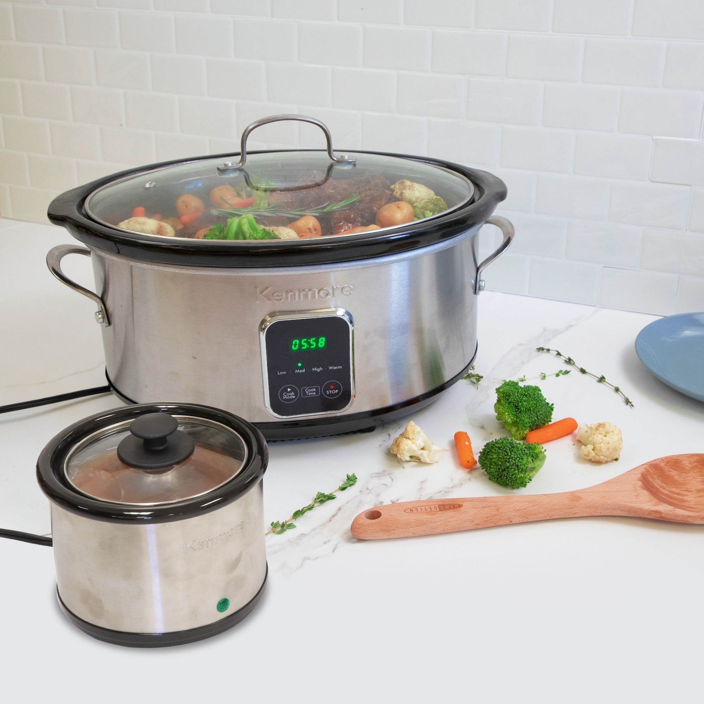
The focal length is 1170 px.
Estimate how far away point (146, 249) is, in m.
0.91
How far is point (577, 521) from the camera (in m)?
0.93
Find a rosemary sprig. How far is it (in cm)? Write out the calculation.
Location: (286, 212)
Opposite edges: (213, 214), (358, 198)
Apparent size = √((358 - 213)² + (214 - 198)²) = 146 px
True size ≈ 12.5 cm
Depth = focal length × true size / apparent size = 1170 × 12.5 / 146 = 100.2 cm
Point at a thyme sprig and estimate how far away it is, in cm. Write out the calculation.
Location: (588, 373)
Opposite edges: (536, 347), (632, 403)
Apparent size = √((632 - 536)² + (403 - 347)²) = 111 px
True size ≈ 10.7 cm
Depth = focal length × true size / apparent size = 1170 × 10.7 / 111 = 112.8 cm
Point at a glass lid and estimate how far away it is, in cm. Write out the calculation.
Location: (279, 193)
Opposite edges: (85, 205), (471, 185)
Apparent size = √((471 - 85)² + (205 - 185)²) = 387 px
True size ≈ 34.2 cm
Depth = focal length × true size / apparent size = 1170 × 34.2 / 387 = 103.4 cm
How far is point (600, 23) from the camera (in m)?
1.21
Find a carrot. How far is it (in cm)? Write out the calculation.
Location: (552, 431)
Opposite edges: (526, 439), (576, 423)
Apparent size = √((576 - 526)² + (439 - 423)²) = 52 px
True size ≈ 4.6 cm
Depth = focal length × true size / apparent size = 1170 × 4.6 / 52 = 103.5 cm
